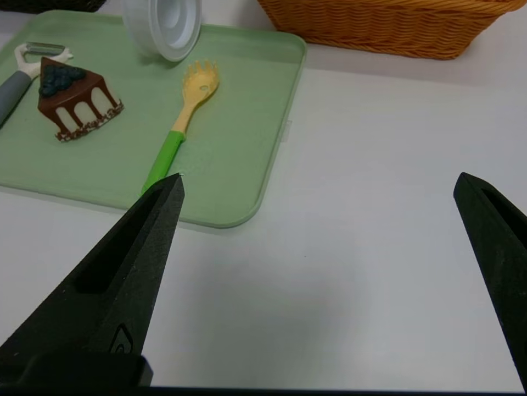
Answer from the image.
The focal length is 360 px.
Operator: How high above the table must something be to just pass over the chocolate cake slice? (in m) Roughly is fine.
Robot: 0.05
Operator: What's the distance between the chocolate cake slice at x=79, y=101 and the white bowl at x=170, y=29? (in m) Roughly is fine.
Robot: 0.13
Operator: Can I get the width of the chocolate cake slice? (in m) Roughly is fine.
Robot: 0.06
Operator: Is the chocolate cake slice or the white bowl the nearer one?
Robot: chocolate cake slice
